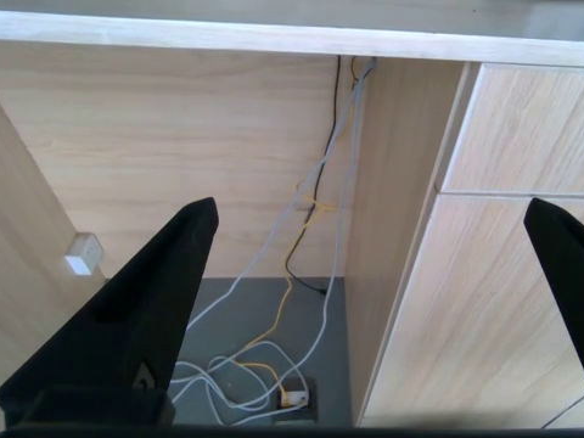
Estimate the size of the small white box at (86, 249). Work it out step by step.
True size ≈ 11.3 cm
Edges: (75, 272), (94, 234)
Size in the image = √((94 - 75)² + (272 - 234)²) = 42 px
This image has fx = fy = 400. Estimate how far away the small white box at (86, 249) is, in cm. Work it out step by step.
Distance = focal length · true size / size in the image = 400 · 11.3 / 42 = 107.6 cm
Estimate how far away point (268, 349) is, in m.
1.151
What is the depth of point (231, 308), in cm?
122.1
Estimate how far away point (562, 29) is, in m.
0.305
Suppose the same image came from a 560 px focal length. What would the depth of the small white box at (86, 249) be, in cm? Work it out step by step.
Distance = focal length · true size / size in the image = 560 · 11.3 / 42 = 150.7 cm
